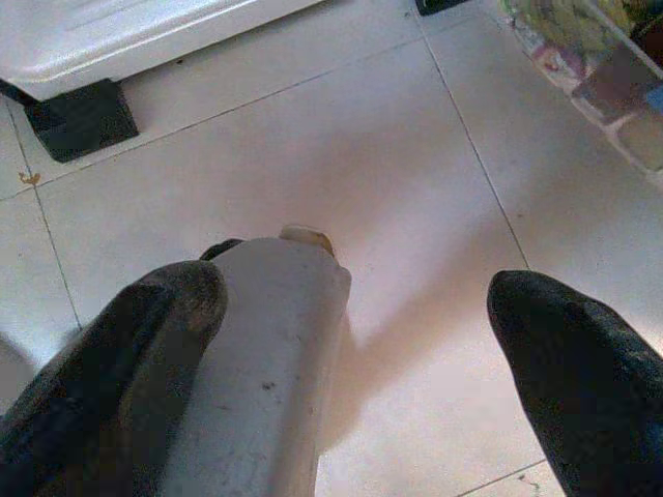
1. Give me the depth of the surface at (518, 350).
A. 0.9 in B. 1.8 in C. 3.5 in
C.
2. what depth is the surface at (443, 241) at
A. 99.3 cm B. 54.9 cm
B.
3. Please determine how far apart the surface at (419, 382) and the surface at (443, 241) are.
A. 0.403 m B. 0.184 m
B.
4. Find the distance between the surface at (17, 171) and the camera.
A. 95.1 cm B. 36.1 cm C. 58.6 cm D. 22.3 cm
C.
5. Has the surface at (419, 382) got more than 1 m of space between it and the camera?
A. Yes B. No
B.
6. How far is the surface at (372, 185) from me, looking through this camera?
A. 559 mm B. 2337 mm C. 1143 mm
A.
